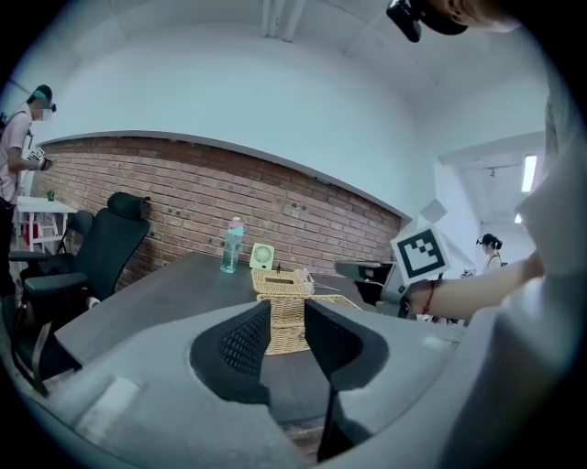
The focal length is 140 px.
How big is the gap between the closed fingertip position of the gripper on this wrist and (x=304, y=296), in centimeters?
32.6

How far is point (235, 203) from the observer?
83.6cm

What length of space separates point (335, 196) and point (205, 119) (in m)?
1.02

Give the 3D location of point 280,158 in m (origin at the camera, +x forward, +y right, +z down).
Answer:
(0.777, -0.073, -0.445)

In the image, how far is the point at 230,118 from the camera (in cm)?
65.4

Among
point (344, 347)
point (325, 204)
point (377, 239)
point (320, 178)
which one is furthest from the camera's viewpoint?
point (377, 239)

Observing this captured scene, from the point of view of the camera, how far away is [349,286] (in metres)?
0.88

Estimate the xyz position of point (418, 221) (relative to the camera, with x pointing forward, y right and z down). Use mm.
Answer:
(1064, 1220, -109)

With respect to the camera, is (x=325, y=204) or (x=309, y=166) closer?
(x=309, y=166)

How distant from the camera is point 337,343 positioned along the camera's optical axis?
6.9cm

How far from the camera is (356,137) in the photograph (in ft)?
2.87

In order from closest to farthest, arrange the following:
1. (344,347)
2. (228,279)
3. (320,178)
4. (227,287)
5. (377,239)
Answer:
(344,347)
(227,287)
(228,279)
(320,178)
(377,239)

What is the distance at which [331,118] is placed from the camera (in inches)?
32.01

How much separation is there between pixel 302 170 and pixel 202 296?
0.86m

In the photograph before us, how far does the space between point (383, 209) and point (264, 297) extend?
129.5cm

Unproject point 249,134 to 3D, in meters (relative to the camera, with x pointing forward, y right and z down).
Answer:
(0.695, -0.248, -0.579)

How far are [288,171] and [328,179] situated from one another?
283 millimetres

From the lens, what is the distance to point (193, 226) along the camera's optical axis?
0.78 metres

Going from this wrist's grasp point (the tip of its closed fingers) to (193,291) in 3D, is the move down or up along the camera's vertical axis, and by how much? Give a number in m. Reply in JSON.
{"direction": "down", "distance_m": 0.146}

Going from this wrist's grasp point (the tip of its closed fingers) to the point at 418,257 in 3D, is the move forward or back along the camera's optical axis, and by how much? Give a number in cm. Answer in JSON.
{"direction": "forward", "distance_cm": 3.2}

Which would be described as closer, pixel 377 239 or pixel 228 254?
pixel 228 254

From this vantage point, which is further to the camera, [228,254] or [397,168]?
[397,168]

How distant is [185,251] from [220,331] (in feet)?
3.17

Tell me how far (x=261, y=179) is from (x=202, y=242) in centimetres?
56.5

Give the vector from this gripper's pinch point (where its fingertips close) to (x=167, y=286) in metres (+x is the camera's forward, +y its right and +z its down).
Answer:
(0.241, -0.423, 0.126)

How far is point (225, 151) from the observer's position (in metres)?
0.79

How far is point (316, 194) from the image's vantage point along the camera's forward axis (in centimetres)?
97.4
